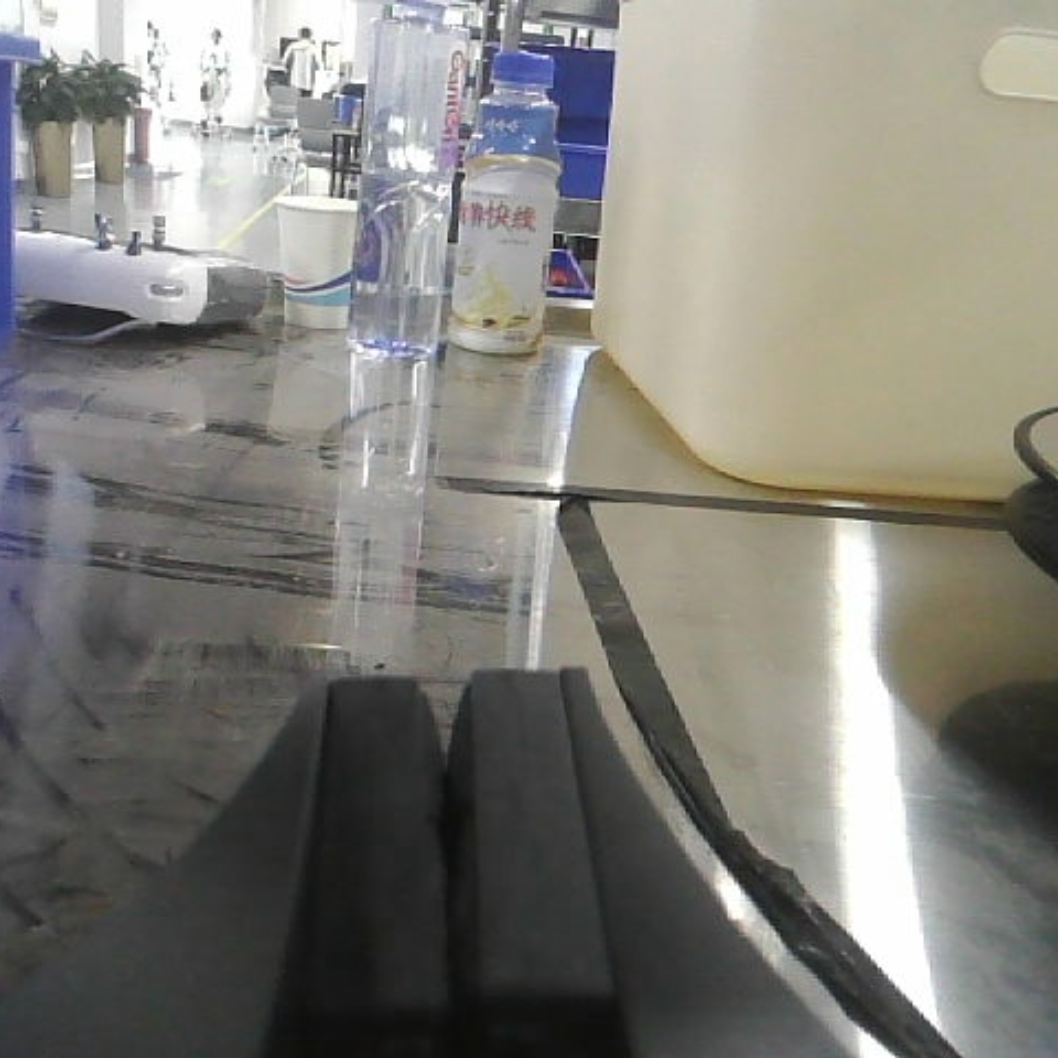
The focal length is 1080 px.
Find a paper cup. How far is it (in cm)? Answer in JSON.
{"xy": [316, 263], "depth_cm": 71.8}
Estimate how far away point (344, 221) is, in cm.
70.7
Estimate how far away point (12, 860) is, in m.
0.23
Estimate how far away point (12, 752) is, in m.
0.26
